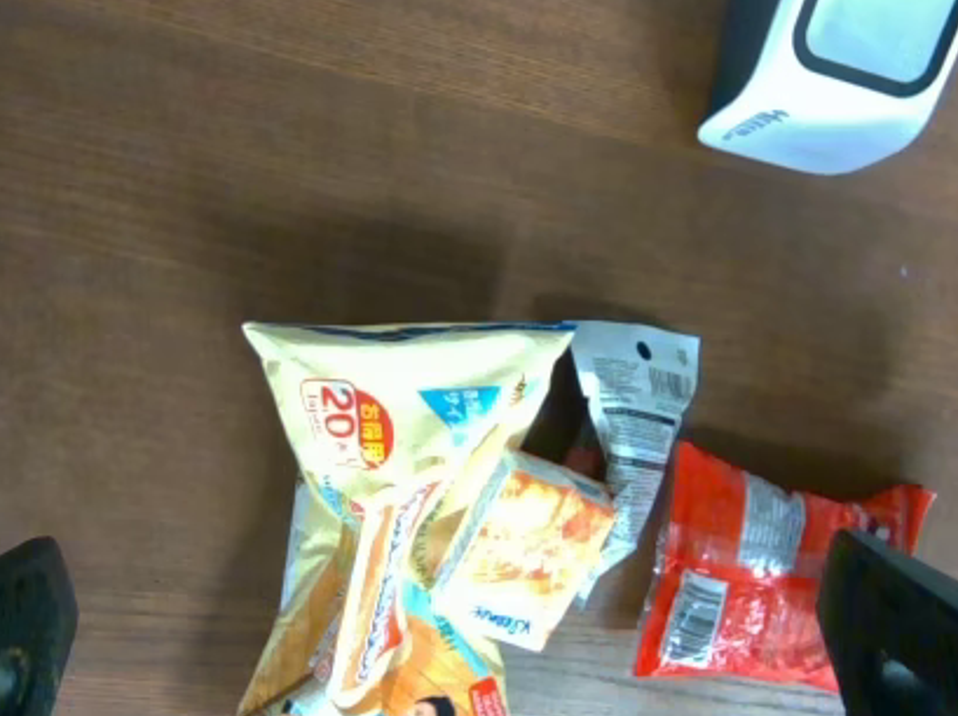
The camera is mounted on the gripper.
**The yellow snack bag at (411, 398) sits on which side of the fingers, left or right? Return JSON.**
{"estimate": "left"}

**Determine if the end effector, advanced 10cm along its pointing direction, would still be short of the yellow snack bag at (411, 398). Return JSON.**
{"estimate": true}

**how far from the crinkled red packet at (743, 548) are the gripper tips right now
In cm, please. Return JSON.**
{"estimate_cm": 29.5}

